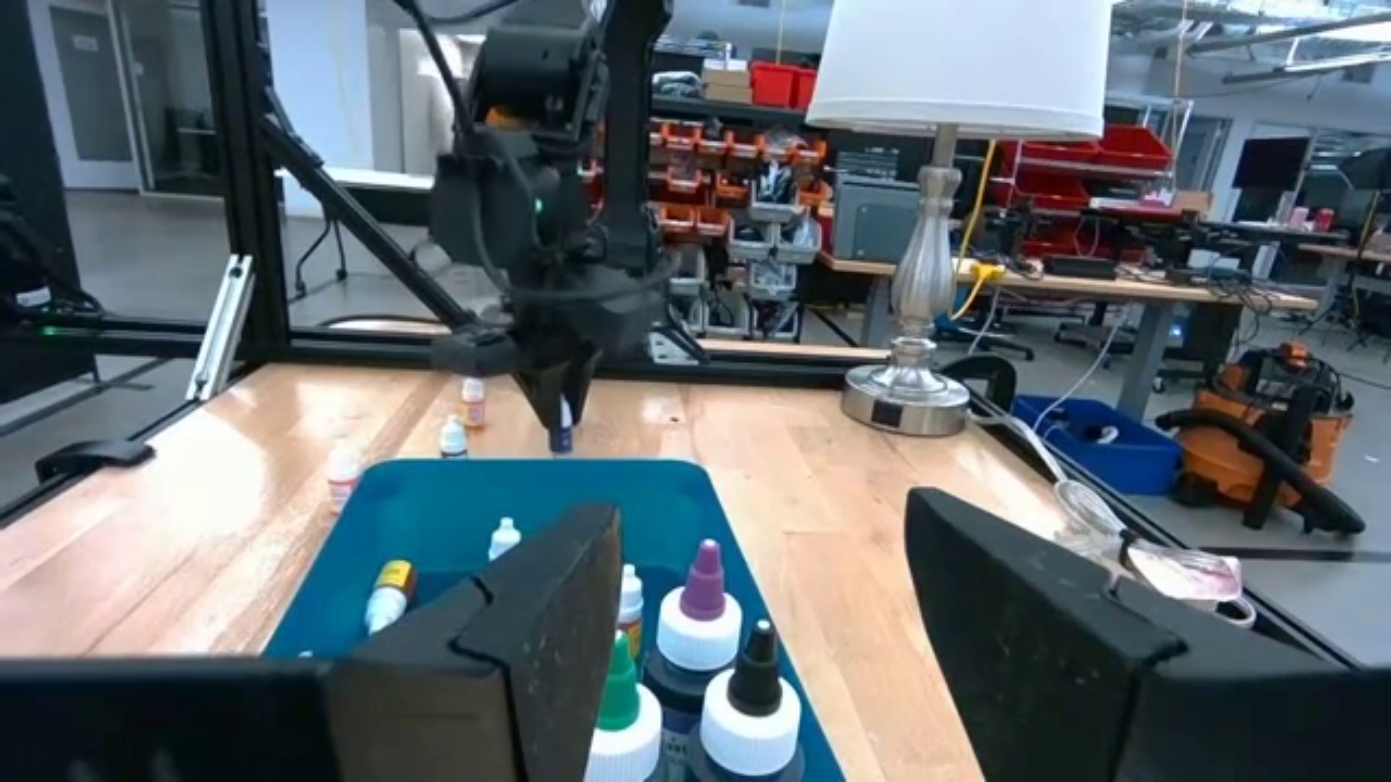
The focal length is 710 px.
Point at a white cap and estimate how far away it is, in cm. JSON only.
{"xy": [750, 741], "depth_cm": 18.9}
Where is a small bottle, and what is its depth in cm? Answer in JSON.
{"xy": [450, 435], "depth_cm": 50.5}
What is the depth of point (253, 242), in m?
0.68
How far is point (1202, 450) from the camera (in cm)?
246.3
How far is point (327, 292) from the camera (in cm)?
405.2
